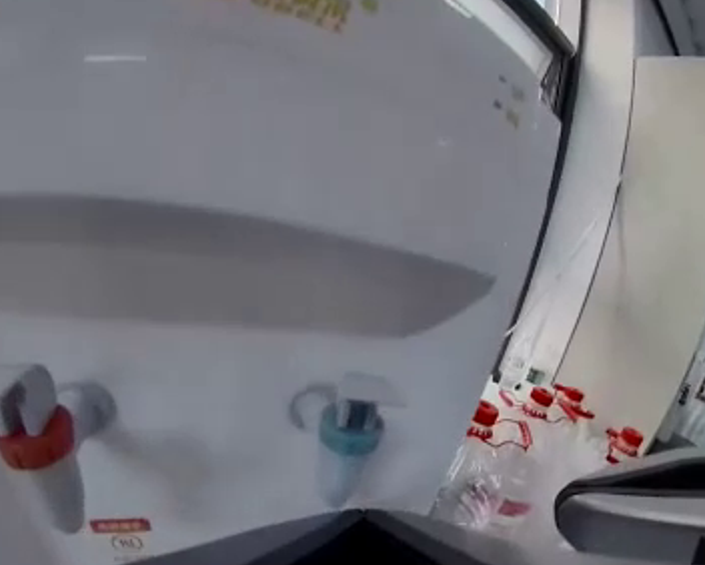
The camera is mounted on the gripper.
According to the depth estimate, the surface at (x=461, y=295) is 0.13 meters from the camera.
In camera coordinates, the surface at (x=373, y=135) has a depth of 0.10 meters.
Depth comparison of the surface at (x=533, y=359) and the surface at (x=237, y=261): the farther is the surface at (x=533, y=359).
